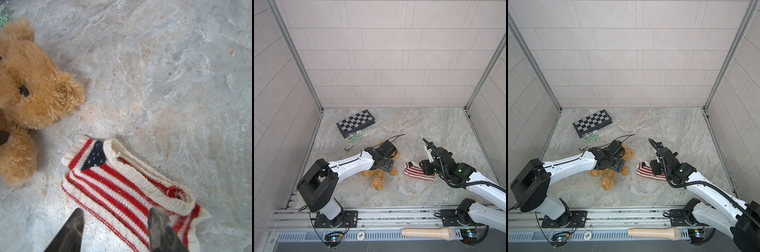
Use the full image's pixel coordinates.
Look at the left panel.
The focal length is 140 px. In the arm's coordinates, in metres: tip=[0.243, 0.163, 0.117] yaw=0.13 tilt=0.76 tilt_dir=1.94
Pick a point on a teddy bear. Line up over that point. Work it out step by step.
Teddy bear: at (23, 72)
Spot straight below the gripper: (128, 197)
Error right in the image ≈ -0.123 m
Error up in the image ≈ 0.148 m
Image right, in the arm's axes = (cos(yaw), sin(yaw)) = (cos(0.13), sin(0.13)) = (0.992, 0.130)
Image up, in the arm's axes = (-sin(yaw), cos(yaw)) = (-0.130, 0.992)
Move = error right · image right + error up · image up = -0.123 · (0.992, 0.130) + 0.148 · (-0.130, 0.992) = (-0.141, 0.131) m
Target = tip + move = (0.243, 0.163) + (-0.141, 0.131) = (0.102, 0.294) m
Length of the move = √((-0.141)² + 0.131²) = 0.192 m
Lined up before the move (within 0.02 m)? 0.192 ≥ 0.02, so no
